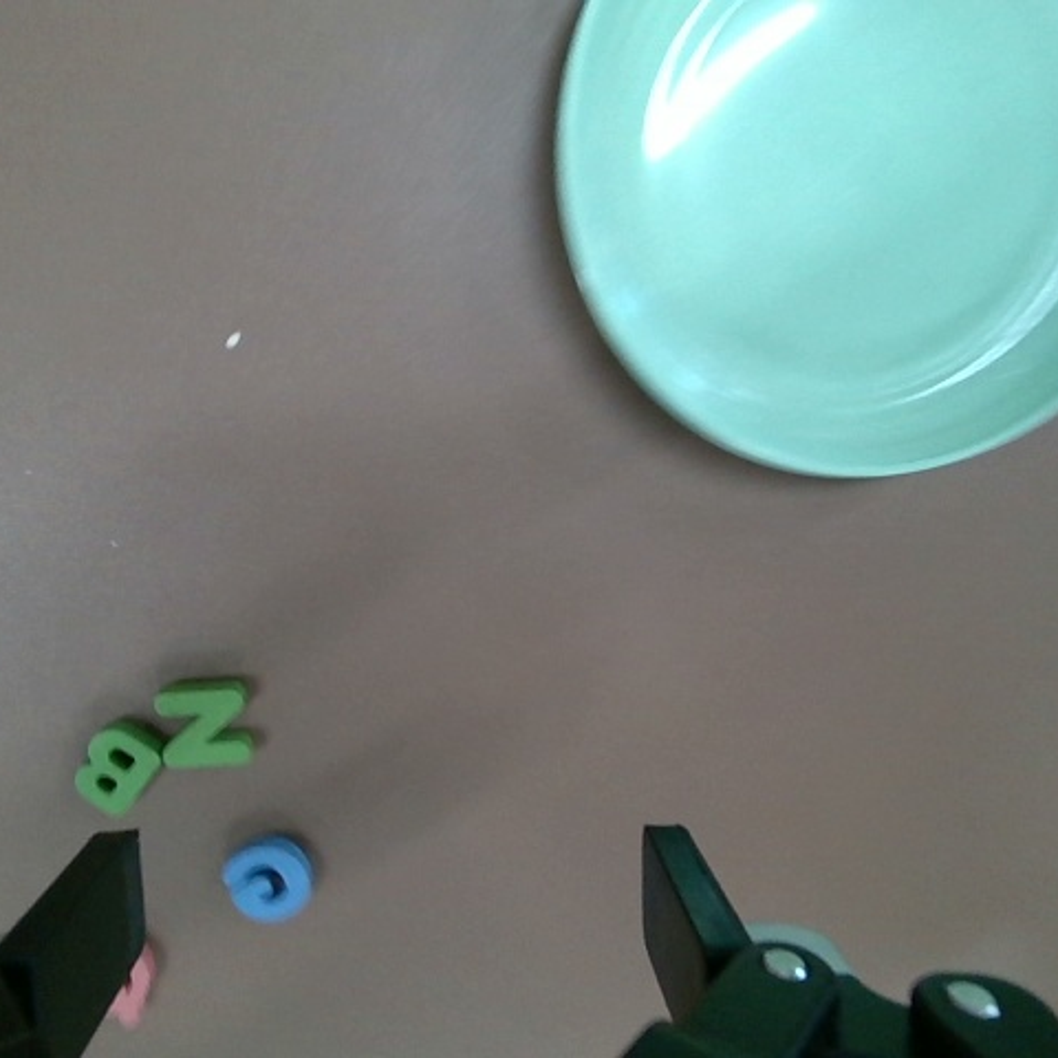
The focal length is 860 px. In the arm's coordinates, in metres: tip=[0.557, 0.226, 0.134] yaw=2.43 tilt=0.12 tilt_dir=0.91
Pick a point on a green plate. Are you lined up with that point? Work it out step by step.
Green plate: at (856, 219)
Where the gripper would land: (411, 605)
Error right in the picture ≈ 0.147 m
Error up in the picture ≈ 0.131 m
Picture right, in the arm's axes = (cos(yaw), sin(yaw)) = (cos(2.43), sin(2.43)) = (-0.757, 0.653)
Picture up, in the arm's axes = (-sin(yaw), cos(yaw)) = (-0.653, -0.757)
Move = error right × picture right + error up × picture up = 0.147 × (-0.757, 0.653) + 0.131 × (-0.653, -0.757) = (-0.197, -0.003) m
Goal = tip + move = (0.557, 0.226) + (-0.197, -0.003) = (0.360, 0.223) m
Distance to move = √((-0.197)² + (-0.003)²) = 0.197 m
Lined up (within 0.02 m)? 0.197 ≥ 0.02, so no
